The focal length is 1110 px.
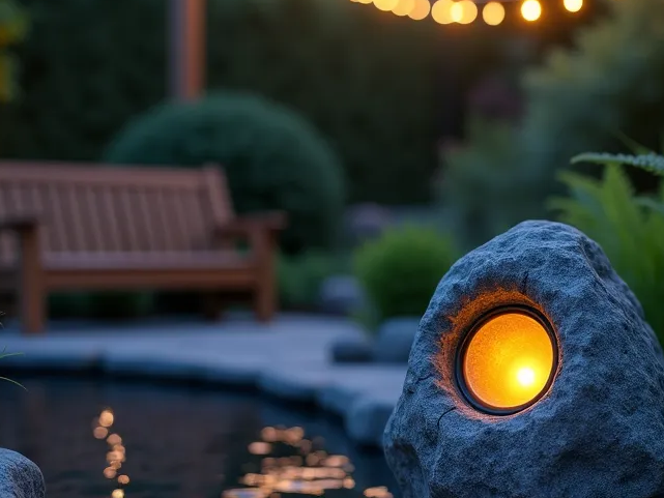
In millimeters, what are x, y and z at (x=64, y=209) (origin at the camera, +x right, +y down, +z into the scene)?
(-1769, -260, 7378)

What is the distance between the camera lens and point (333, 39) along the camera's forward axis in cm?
1260

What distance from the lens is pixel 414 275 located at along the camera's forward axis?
18.0ft

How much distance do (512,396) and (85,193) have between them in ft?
18.4

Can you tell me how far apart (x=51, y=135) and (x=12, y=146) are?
40 centimetres

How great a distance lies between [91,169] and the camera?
299 inches

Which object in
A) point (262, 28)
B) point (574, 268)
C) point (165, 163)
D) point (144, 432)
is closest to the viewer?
point (574, 268)

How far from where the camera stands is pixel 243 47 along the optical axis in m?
12.0

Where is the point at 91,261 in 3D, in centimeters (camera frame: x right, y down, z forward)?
(-142, 7, 658)

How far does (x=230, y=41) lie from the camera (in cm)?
1199

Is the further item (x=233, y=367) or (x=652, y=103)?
(x=652, y=103)

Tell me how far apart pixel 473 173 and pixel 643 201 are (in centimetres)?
539

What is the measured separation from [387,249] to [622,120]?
2.52 m

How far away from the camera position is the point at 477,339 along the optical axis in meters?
2.37

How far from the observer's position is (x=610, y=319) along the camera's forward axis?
2176 millimetres

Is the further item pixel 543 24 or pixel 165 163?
pixel 543 24

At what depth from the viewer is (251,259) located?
7.19 meters

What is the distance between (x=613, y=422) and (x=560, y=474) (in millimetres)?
139

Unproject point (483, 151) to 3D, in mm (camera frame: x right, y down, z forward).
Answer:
(1170, -753, 8627)

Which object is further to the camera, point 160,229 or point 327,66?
point 327,66

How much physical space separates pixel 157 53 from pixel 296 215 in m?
3.46

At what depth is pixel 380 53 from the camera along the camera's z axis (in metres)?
13.0

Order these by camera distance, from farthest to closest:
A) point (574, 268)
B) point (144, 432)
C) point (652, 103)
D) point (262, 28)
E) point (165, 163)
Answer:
point (262, 28) > point (165, 163) > point (652, 103) > point (144, 432) > point (574, 268)
